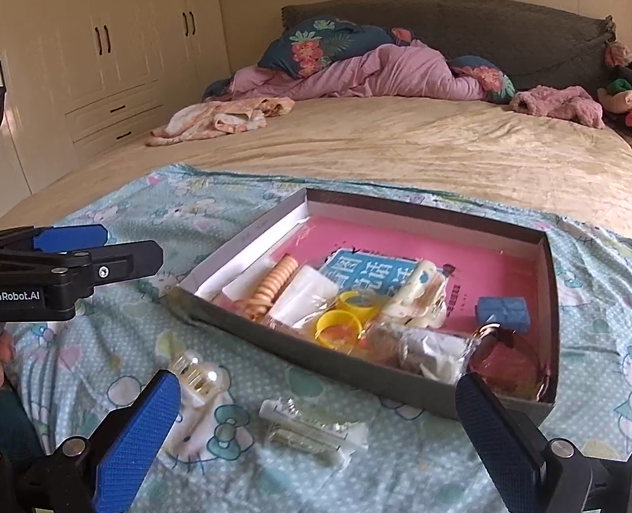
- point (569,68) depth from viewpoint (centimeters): 125.7
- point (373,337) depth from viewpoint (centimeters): 23.4
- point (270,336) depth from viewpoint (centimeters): 23.8
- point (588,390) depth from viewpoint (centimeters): 18.2
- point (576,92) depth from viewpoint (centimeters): 106.1
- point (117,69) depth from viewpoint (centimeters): 180.7
